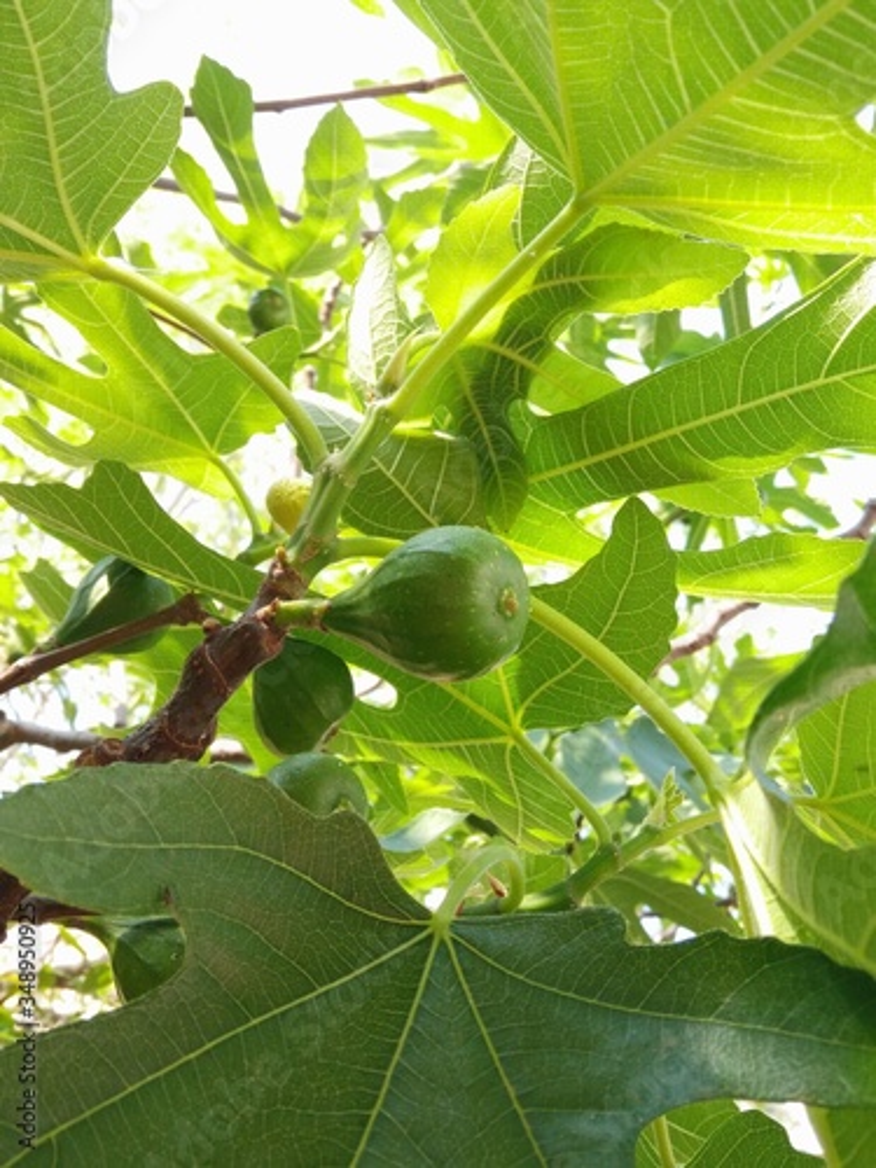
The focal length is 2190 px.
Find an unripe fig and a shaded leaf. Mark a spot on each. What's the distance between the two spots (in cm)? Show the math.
Unripe fig: at (438, 606), depth ≈ 52.1 cm
Shaded leaf: at (610, 617), depth ≈ 61.6 cm
Offset in the image plane ≈ 4.9 cm
Depth offset = 61.6 − 52.1 = 9.5 cm
Total distance = √(offset in the image plane² + depth offset²) = √(4.9² + 9.5²) = 10.7 cm
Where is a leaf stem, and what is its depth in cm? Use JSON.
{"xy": [407, 398], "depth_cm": 56.5}
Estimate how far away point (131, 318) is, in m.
0.644
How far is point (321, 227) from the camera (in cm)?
88.7
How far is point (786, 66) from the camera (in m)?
0.496
